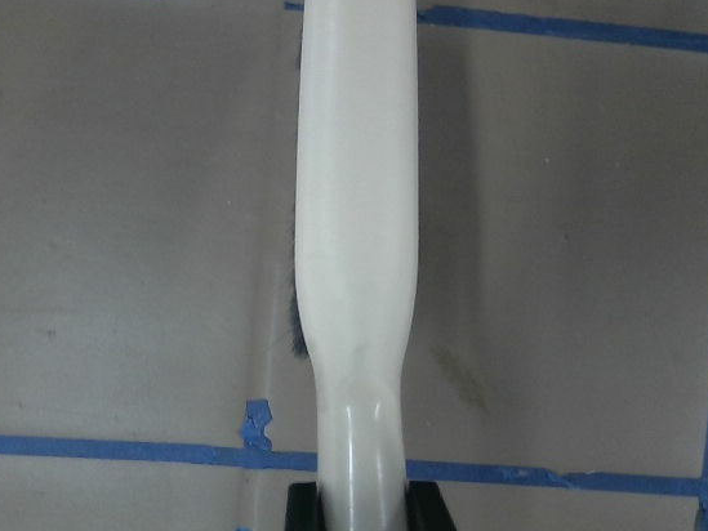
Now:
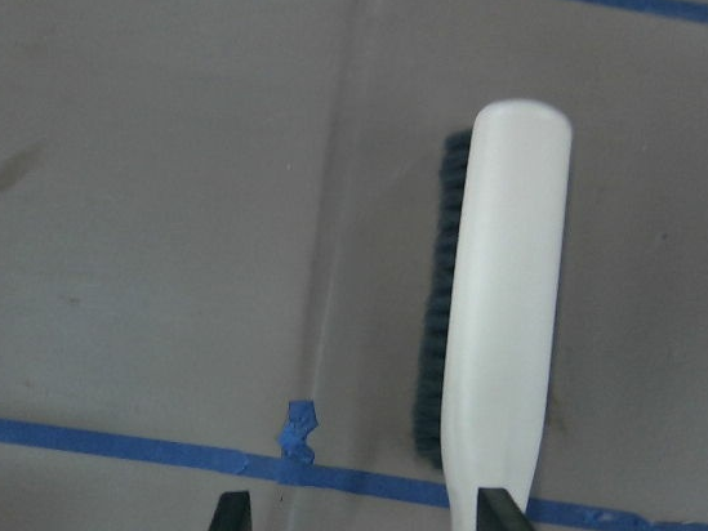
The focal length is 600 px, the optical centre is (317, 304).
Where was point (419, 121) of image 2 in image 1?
hidden
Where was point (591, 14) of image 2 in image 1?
out of view
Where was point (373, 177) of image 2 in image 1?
hidden
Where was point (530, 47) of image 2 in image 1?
out of view
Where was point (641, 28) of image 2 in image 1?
out of view
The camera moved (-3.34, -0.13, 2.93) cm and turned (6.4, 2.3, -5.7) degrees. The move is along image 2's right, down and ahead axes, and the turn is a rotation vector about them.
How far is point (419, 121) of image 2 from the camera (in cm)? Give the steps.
Same point in image 1: hidden, so can't triangulate
Depth by eye ≈ 29.8 cm
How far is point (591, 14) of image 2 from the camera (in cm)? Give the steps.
Same point in image 1: out of view, so can't triangulate
Depth by eye ≈ 31.1 cm
